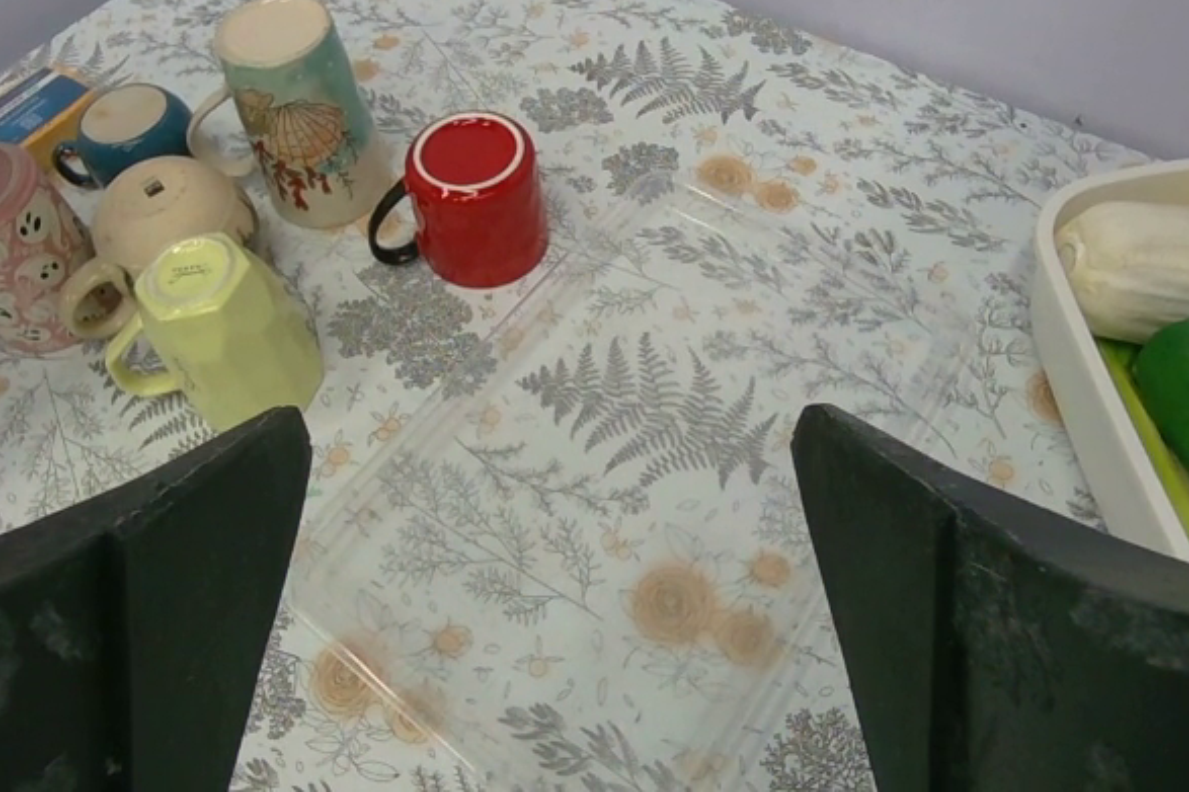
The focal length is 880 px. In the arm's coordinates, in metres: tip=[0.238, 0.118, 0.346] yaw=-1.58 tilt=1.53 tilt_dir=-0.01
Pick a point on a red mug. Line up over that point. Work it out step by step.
Red mug: pixel (472, 179)
Going straight down, the gripper lands at: (604, 780)
Offset right in the image ≈ -0.066 m
Offset up in the image ≈ 0.312 m
Image right, in the arm's axes = (cos(yaw), sin(yaw)) = (cos(-1.58), sin(-1.58)) = (-0.009, -1.000)
Image up, in the arm's axes = (-sin(yaw), cos(yaw)) = (1.000, -0.009)
Move = offset right × image right + offset up × image up = -0.066 × (-0.009, -1.000) + 0.312 × (1.000, -0.009) = (0.313, 0.063) m
New position = tip + move = (0.238, 0.118) + (0.313, 0.063) = (0.551, 0.181) m
Distance to move = √(0.313² + 0.063²) = 0.319 m
Lined up before moving (within 0.02 m)? 0.319 ≥ 0.02, so no
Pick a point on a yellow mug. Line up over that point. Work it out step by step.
Yellow mug: pixel (221, 321)
Going straight down, the gripper lands at: (604, 780)
Offset right in the image ≈ -0.193 m
Offset up in the image ≈ 0.203 m
Image right, in the arm's axes = (cos(yaw), sin(yaw)) = (cos(-1.58), sin(-1.58)) = (-0.009, -1.000)
Image up, in the arm's axes = (-sin(yaw), cos(yaw)) = (1.000, -0.009)
Move = offset right × image right + offset up × image up = -0.193 × (-0.009, -1.000) + 0.203 × (1.000, -0.009) = (0.205, 0.191) m
New position = tip + move = (0.238, 0.118) + (0.205, 0.191) = (0.443, 0.309) m
Distance to move = √(0.205² + 0.191²) = 0.280 m
Lined up before moving (within 0.02 m)? 0.280 ≥ 0.02, so no
